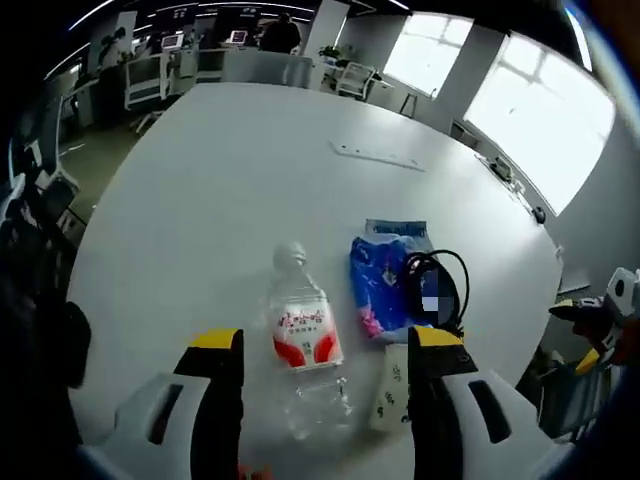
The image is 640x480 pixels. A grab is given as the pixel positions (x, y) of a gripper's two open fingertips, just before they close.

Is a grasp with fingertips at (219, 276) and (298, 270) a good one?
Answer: No

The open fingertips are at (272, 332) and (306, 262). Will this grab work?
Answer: No

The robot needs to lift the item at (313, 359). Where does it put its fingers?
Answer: [[254, 307], [331, 302]]

